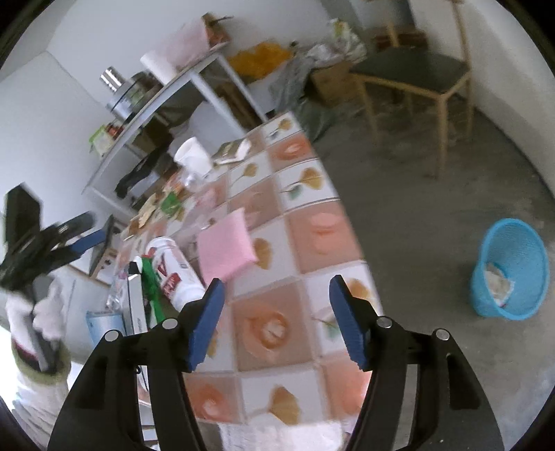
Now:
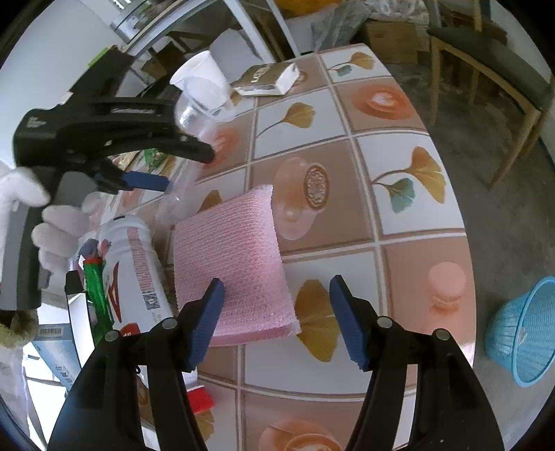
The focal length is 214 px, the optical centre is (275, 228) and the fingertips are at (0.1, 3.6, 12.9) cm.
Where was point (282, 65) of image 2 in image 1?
[239, 141]
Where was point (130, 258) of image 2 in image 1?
[171, 251]
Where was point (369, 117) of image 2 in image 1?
[284, 161]
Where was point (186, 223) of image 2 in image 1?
[199, 231]
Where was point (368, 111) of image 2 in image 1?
[284, 158]
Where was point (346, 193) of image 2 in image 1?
[270, 200]
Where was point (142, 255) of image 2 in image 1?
[177, 251]
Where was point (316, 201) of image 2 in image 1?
[258, 207]
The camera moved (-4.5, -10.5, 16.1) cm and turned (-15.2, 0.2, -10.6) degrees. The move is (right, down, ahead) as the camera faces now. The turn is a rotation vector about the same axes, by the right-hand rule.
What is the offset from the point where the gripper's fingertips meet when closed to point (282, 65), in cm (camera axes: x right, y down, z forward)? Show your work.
In image 1: (239, 141)
Lens distortion: too large to triangulate
Depth ≈ 22.3 cm
Right of the camera ≈ 0.9 cm
Down from the camera ≈ -21.6 cm
From the fingertips = (right, down, depth) − fingertips = (0.9, -21.6, 22.3) − (0.1, 3.6, 12.9) = (0.8, -25.2, 9.4) cm
Would closing now pinch that exact spot? no
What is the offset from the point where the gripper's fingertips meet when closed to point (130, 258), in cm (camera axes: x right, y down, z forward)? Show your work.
In image 1: (171, 251)
Lens distortion: too large to triangulate
Depth ≈ 15.1 cm
Right of the camera ≈ -12.4 cm
Down from the camera ≈ 2.6 cm
From the fingertips = (right, down, depth) − fingertips = (-12.4, 2.6, 15.1) − (0.1, 3.6, 12.9) = (-12.5, -1.0, 2.2) cm
Would closing now pinch that exact spot? no
